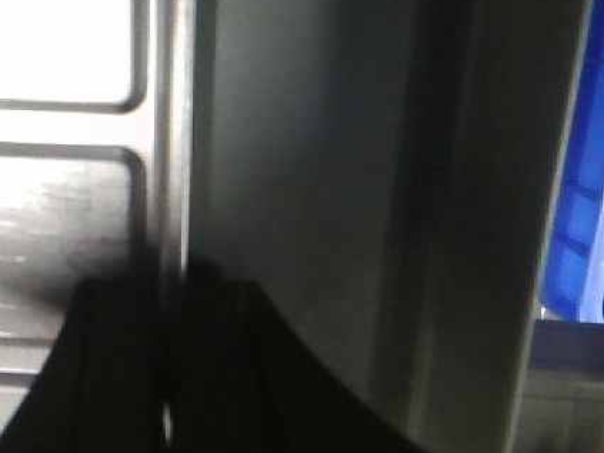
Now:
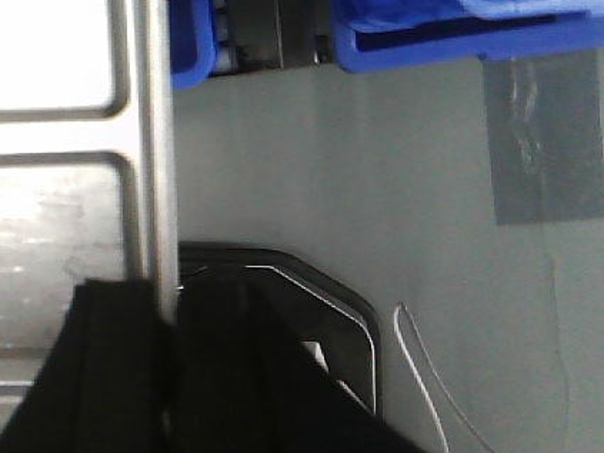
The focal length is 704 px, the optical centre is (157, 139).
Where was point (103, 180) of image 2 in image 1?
[114, 177]
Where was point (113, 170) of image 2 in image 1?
[125, 167]
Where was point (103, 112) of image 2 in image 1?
[118, 108]
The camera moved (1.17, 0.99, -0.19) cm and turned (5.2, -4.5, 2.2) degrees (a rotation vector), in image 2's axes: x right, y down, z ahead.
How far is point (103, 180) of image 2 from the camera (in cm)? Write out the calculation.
Same point in image 1: (114, 177)
Lens distortion: small
Without the rotation = (114, 177) rotated by (-5.2, 4.5, -2.2) degrees = (172, 242)
Shift in x = 172 - 103 = 69 px
Pixels from centre = 172 - 157 = 15 px
Depth = (focal length * move right - pixels from centre * move ahead) / shift = (704 * 1.17 - 15 * (-0.19)) / 69 = (823.68 - (-2.85)) / 69 = 826.53 / 69 = 12.0 cm
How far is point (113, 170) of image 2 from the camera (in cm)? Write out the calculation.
Same point in image 1: (125, 167)
Lens distortion: small
Without the rotation = (125, 167) rotated by (-5.2, 4.5, -2.2) degrees = (183, 232)
Shift in x = 183 - 113 = 70 px
Pixels from centre = 183 - 157 = 26 px
Depth = (focal length * move right - pixels from centre * move ahead) / shift = (704 * 1.17 - 26 * (-0.19)) / 70 = (823.68 - (-4.94)) / 70 = 828.62 / 70 = 11.8 cm
